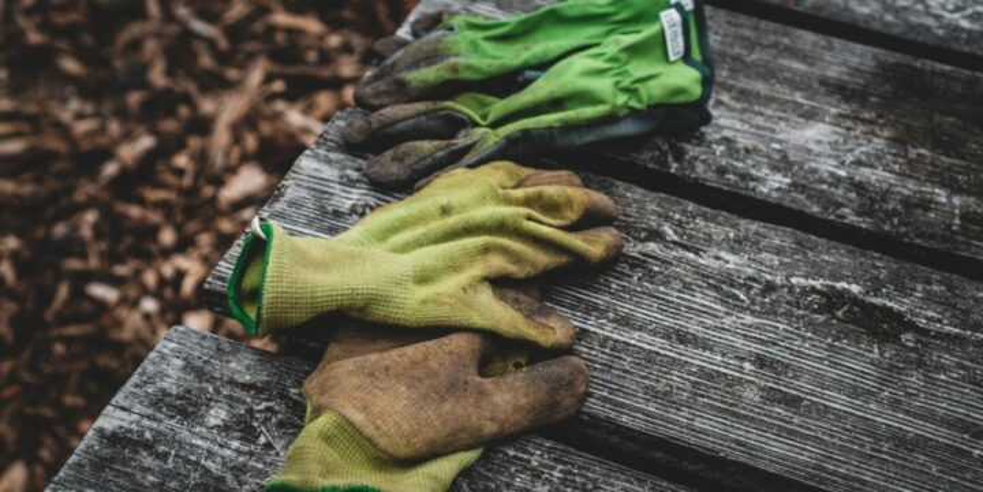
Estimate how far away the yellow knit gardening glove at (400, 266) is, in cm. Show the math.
Endpoints: (244, 237), (618, 252)
True size: about 19.8 cm
Size in pixels = sqrt((618 - 244)^2 + (252 - 237)^2) = 374 px
Focal length: about 1560 px
Distance = focal length * true size / size in pixels = 1560 * 19.8 / 374 = 82.6 cm
